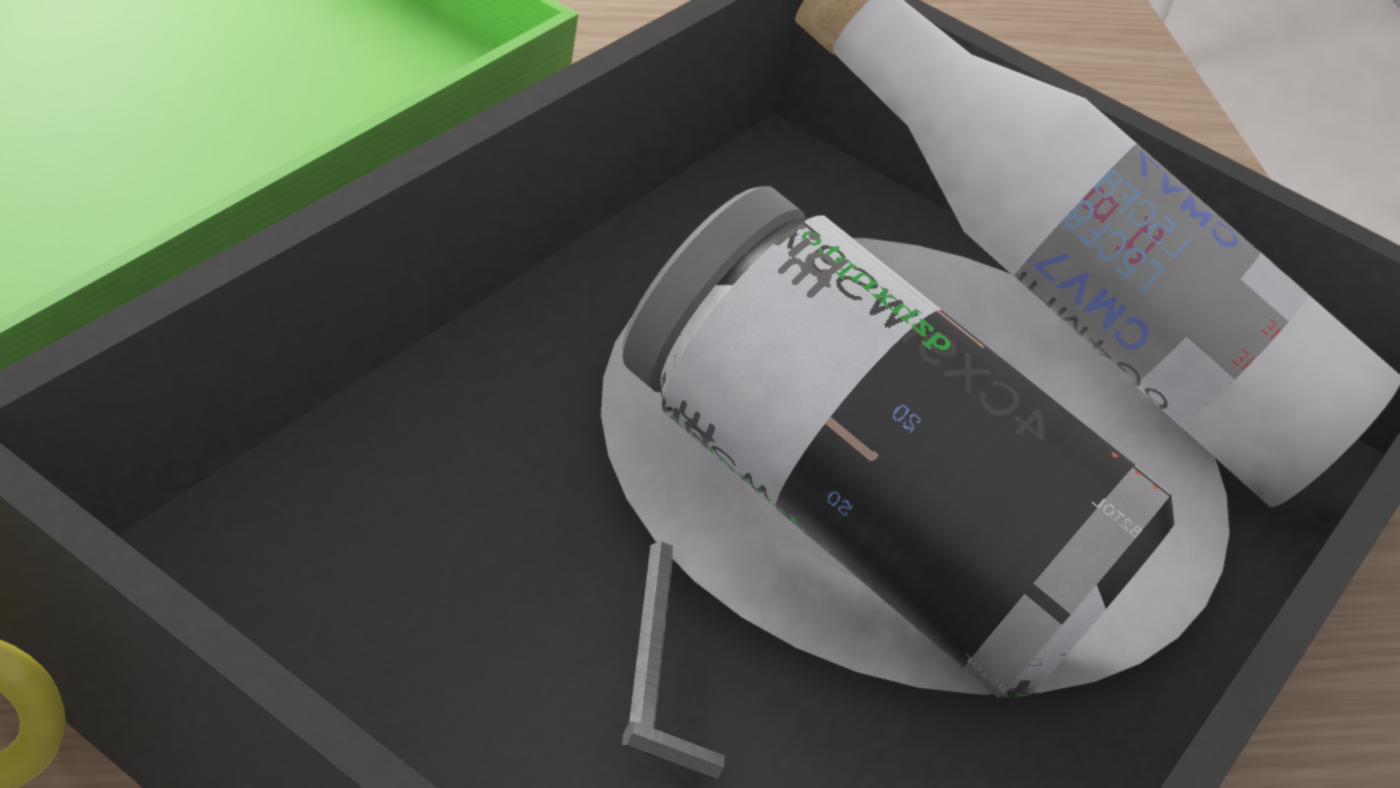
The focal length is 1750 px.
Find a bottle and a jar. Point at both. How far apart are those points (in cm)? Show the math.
Bottle: at (1122, 252), depth ~ 56.5 cm
Jar: at (894, 438), depth ~ 46.4 cm
Offset in the image plane ~ 10.2 cm
Depth offset = 56.5 - 46.4 = 10.1 cm
Total distance = sqrt(offset in the image plane**2 + depth offset**2) = sqrt(10.2**2 + 10.1**2) = 14.4 cm
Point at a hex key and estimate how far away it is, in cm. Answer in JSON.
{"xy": [649, 679], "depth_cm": 47.9}
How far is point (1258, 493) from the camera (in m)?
0.58
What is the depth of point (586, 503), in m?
0.55
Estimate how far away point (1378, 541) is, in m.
0.60
